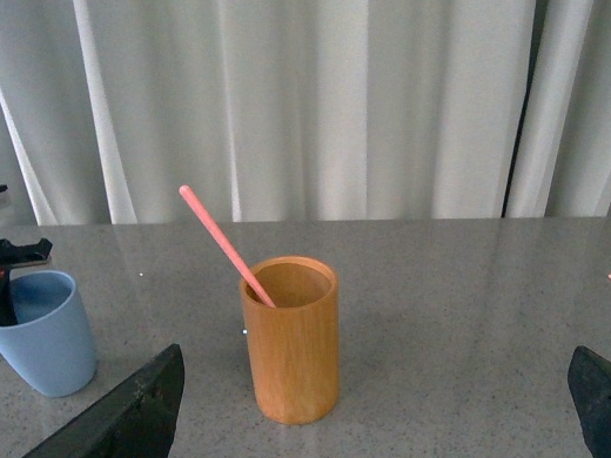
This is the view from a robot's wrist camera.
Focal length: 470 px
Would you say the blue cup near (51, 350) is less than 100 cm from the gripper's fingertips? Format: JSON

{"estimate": true}

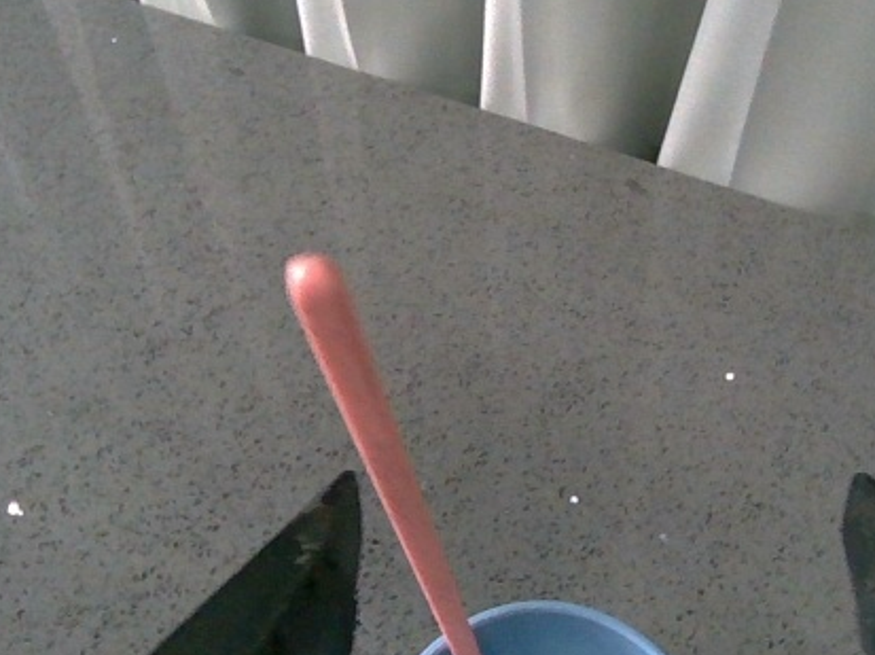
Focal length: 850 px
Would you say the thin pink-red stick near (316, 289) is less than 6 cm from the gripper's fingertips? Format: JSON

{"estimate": true}

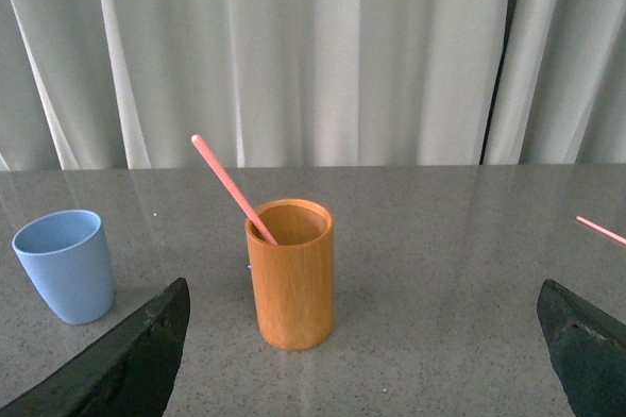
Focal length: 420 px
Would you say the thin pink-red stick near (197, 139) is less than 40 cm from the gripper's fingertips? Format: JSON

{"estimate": true}

